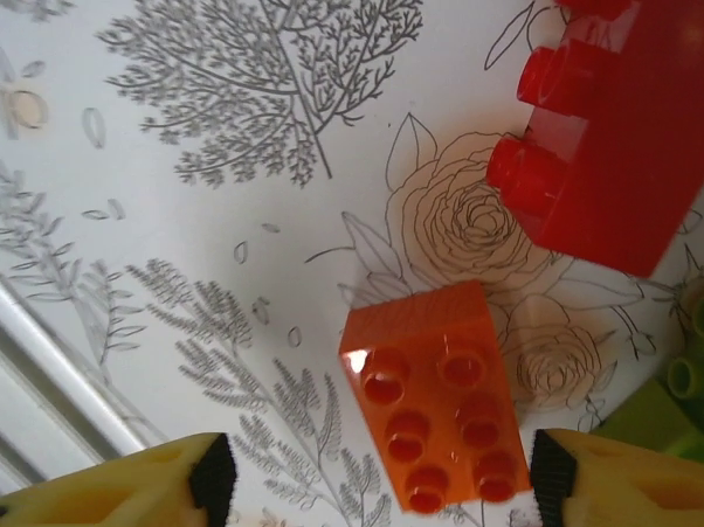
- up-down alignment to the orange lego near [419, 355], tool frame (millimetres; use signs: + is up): 19
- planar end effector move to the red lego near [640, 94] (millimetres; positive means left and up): -33, 69
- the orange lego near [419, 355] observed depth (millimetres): 92
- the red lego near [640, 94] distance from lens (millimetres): 59
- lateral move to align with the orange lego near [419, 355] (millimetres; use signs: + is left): -7
